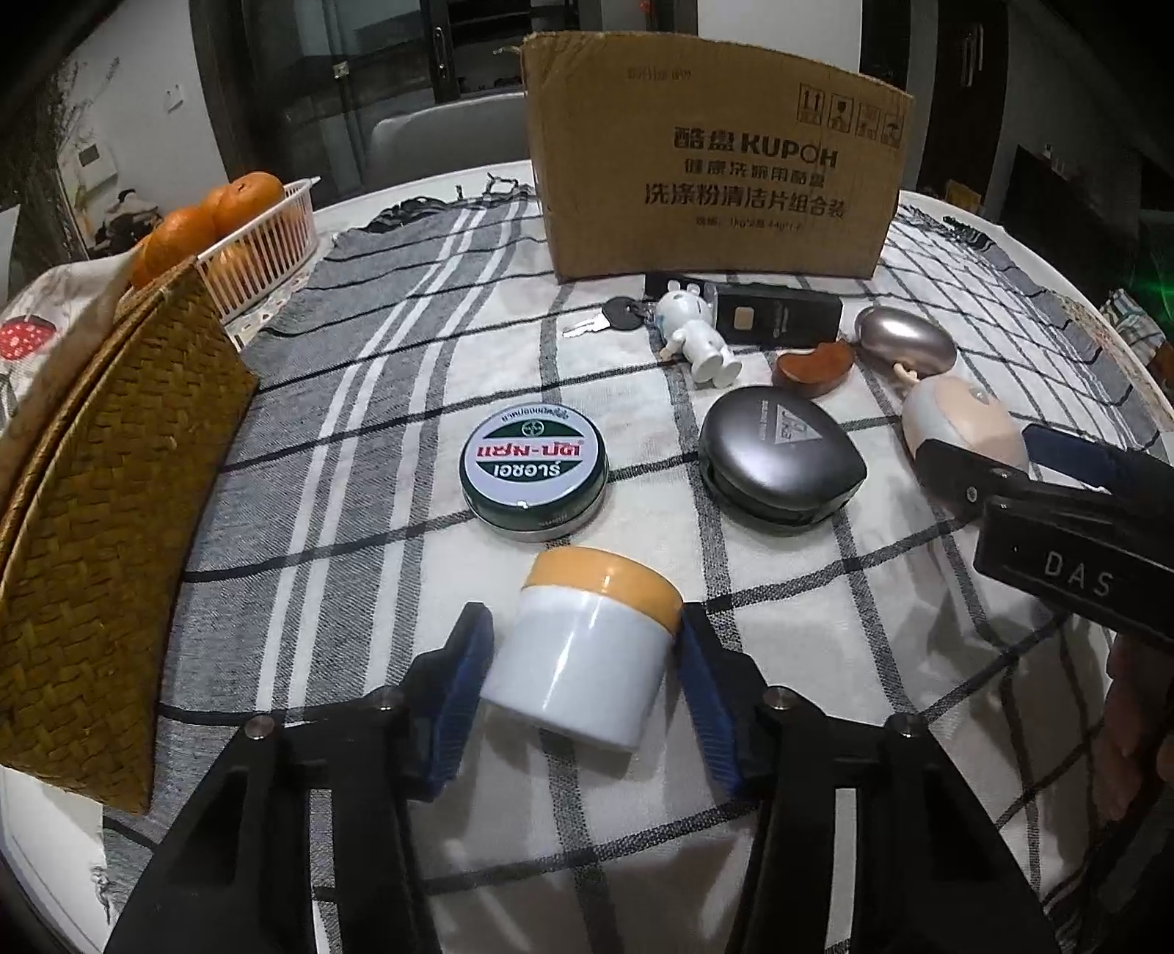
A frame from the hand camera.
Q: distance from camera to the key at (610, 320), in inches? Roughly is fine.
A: Approx. 8 in
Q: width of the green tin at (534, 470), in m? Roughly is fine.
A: Approx. 0.05 m
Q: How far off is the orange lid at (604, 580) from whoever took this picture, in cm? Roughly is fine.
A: Approx. 10 cm
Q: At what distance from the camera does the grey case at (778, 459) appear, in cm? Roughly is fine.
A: Approx. 13 cm
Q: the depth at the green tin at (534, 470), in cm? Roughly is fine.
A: Approx. 14 cm
